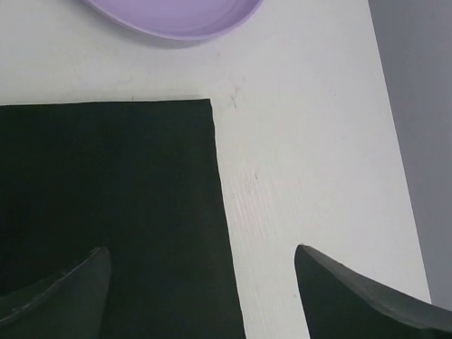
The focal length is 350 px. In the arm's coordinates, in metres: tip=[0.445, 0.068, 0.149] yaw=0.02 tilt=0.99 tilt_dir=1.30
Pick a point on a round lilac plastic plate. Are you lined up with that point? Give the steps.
Round lilac plastic plate: at (168, 14)
Where the gripper would land if lowered straight down: (135, 245)
Error right in the image ≈ 0.020 m
Error up in the image ≈ 0.177 m
Image right, in the arm's axes = (cos(yaw), sin(yaw)) = (cos(0.02), sin(0.02)) = (1.000, 0.020)
Image up, in the arm's axes = (-sin(yaw), cos(yaw)) = (-0.020, 1.000)
Move = error right × image right + error up × image up = 0.020 × (1.000, 0.020) + 0.177 × (-0.020, 1.000) = (0.016, 0.177) m
Goal = tip + move = (0.445, 0.068) + (0.016, 0.177) = (0.461, 0.245) m
Length of the move = √(0.016² + 0.177²) = 0.178 m
Lined up (within 0.02 m)? 0.178 ≥ 0.02, so no
